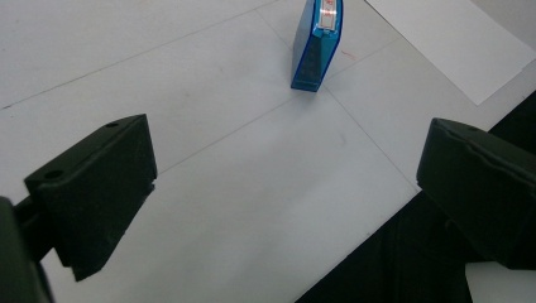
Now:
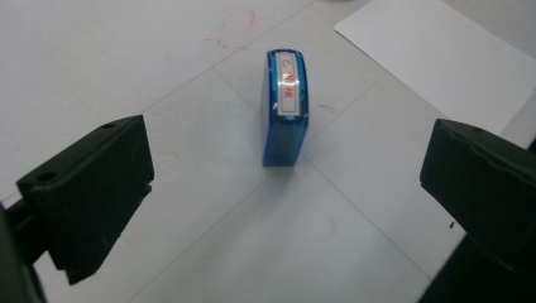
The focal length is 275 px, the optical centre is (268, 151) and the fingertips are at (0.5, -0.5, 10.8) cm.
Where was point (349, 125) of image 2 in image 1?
[365, 70]
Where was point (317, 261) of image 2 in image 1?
[327, 164]
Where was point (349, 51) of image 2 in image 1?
[372, 15]
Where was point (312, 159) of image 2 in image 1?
[332, 90]
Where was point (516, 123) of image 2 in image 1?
[503, 91]
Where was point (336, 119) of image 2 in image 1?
[355, 64]
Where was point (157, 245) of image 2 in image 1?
[199, 130]
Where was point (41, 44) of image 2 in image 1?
out of view
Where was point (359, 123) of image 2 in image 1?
[374, 70]
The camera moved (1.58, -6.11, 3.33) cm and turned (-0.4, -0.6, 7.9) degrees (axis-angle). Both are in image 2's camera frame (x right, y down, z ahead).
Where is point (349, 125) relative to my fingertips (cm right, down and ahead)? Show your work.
In image 1: (365, 70)
Lens distortion: small
Corrected for the turn = (365, 70) rotated by (0.4, 0.6, -7.9) degrees = (356, 55)
Shift in y = 55 − 125 = -70 px
Pixels from centre = 55 − 151 = -96 px
Depth = (focal length × move down − pixels from centre × move ahead) / shift = (275 × (-6.11) − (-96) × 3.33) / (-70) = (-1680.25 − (-319.68)) / (-70) = -1360.57 / (-70) = 19.4 cm
Right of the camera = (x − centre x) × depth / focal length = (349 − 268) × 19.4 / 275 = 5.7 cm
Down from the camera = (y − centre y) × depth / focal length = (125 − 151) × 19.4 / 275 = -1.8 cm
From the fingertips = (right, down, depth) − fingertips = (5.7, -1.8, 19.4) − (0.5, -0.5, 10.8) = (5.2, -1.3, 8.6) cm
Between the fingers? no
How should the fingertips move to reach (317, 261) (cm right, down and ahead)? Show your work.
In image 1: (327, 164)
Lens distortion: small
Corrected for the turn = (327, 164) rotated by (0.4, 0.6, -7.9) degrees = (331, 154)
Shift in y = 154 − 261 = -107 px
Pixels from centre = 154 − 151 = 3 px
Depth = (focal length × move down − pixels from centre × move ahead) / shift = (275 × (-6.11) − 3 × 3.33) / (-107) = (-1680.25 − 9.99) / (-107) = -1690.24 / (-107) = 15.8 cm
Right of the camera = (x − centre x) × depth / focal length = (317 − 268) × 15.8 / 275 = 2.8 cm
Down from the camera = (y − centre y) × depth / focal length = (261 − 151) × 15.8 / 275 = 6.3 cm
From the fingertips = (right, down, depth) − fingertips = (2.8, 6.3, 15.8) − (0.5, -0.5, 10.8) = (2.3, 6.8, 5.0) cm
Between the fingers? no
